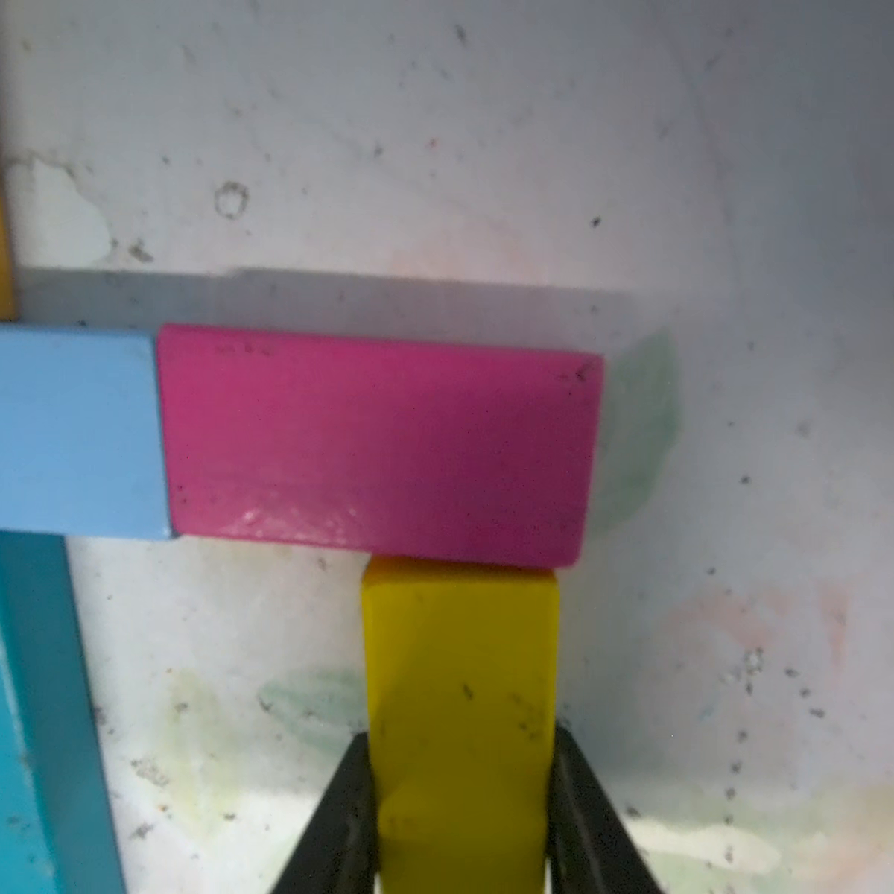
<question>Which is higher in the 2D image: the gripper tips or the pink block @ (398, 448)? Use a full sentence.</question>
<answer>In the 2D image, the pink block @ (398, 448) appears higher than the gripper tips.</answer>
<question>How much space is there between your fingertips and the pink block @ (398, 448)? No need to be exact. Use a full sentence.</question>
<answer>The pink block @ (398, 448) lies roughly 6 cm from the fingertips.</answer>
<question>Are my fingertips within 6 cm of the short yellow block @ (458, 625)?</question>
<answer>yes</answer>
